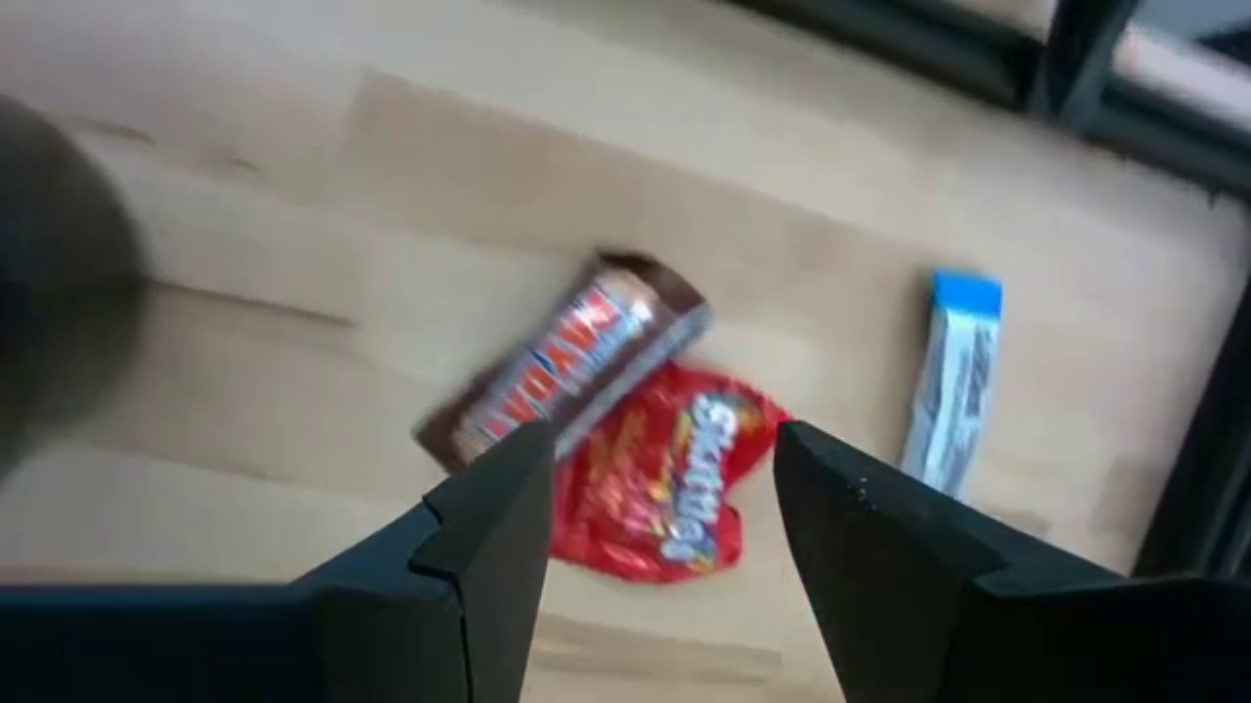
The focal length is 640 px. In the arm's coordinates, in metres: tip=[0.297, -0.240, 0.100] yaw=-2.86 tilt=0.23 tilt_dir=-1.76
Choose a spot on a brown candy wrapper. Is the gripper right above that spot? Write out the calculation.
Brown candy wrapper: at (632, 313)
Going straight down, the gripper lands at: (628, 367)
Gap right in the image: about 0.002 m
Gap up in the image: about 0.016 m
Image right, in the arm's axes = (cos(yaw), sin(yaw)) = (cos(-2.86), sin(-2.86)) = (-0.961, -0.278)
Image up, in the arm's axes = (-sin(yaw), cos(yaw)) = (0.278, -0.961)
Move = gap right * image right + gap up * image up = 0.002 * (-0.961, -0.278) + 0.016 * (0.278, -0.961) = (0.003, -0.016) m
Goal = tip + move = (0.297, -0.240) + (0.003, -0.016) = (0.300, -0.256) m
Distance to move = sqrt(0.003^2 + (-0.016)^2) = 0.016 m
Lined up (within 0.02 m)? 0.016 < 0.02, so yes
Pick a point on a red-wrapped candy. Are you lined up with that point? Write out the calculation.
Red-wrapped candy: at (649, 528)
Going straight down, the gripper lands at: (628, 367)
Gap right in the image: about 0.008 m
Gap up in the image: about -0.058 m
Image right, in the arm's axes = (cos(yaw), sin(yaw)) = (cos(-2.86), sin(-2.86)) = (-0.961, -0.278)
Image up, in the arm's axes = (-sin(yaw), cos(yaw)) = (0.278, -0.961)
Move = gap right * image right + gap up * image up = 0.008 * (-0.961, -0.278) + (-0.058) * (0.278, -0.961) = (-0.024, 0.054) m
Goal = tip + move = (0.297, -0.240) + (-0.024, 0.054) = (0.273, -0.186) m
Distance to move = sqrt((-0.024)^2 + 0.054^2) = 0.059 m
Lined up (within 0.02 m)? 0.059 >= 0.02, so no
